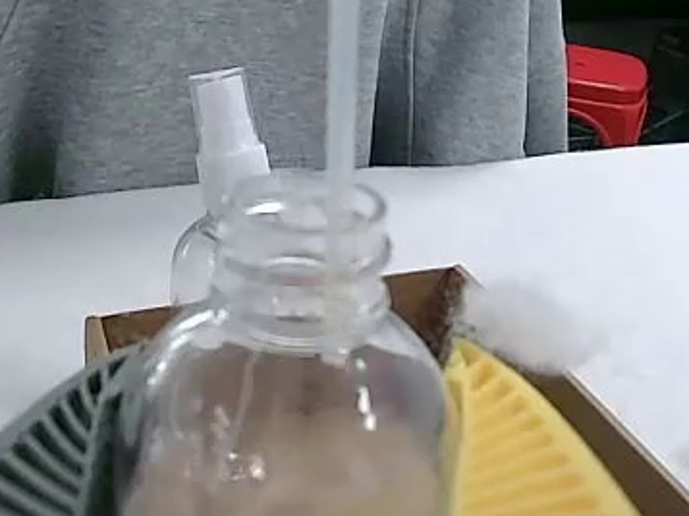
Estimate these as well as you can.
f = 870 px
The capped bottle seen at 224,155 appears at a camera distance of 26.0 cm.
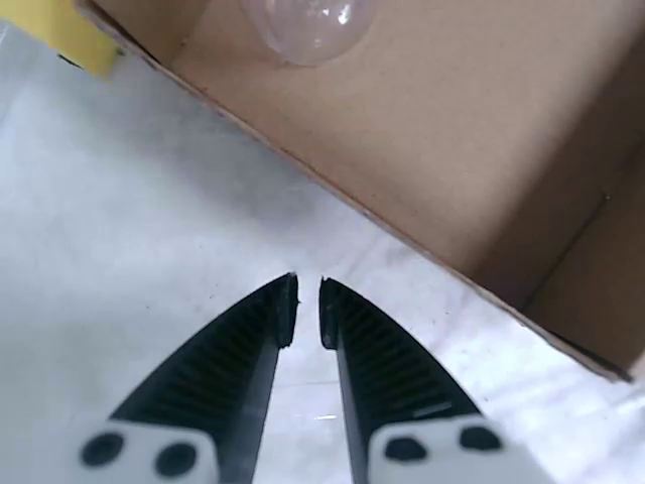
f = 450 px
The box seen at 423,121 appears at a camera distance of 15.6 cm.
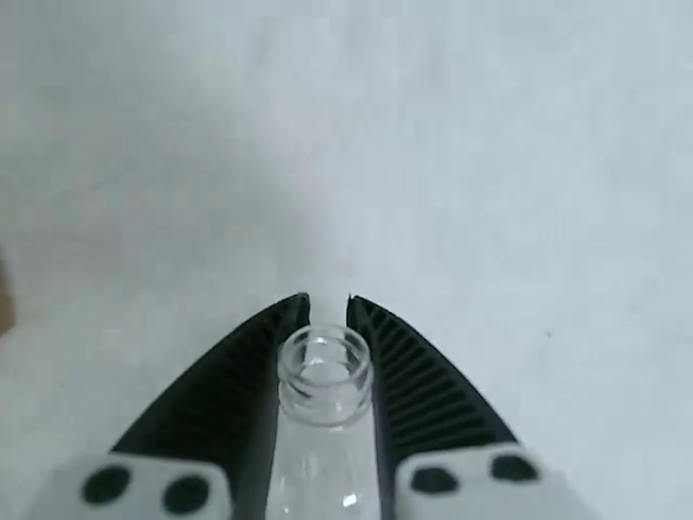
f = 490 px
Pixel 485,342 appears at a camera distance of 15.4 cm.
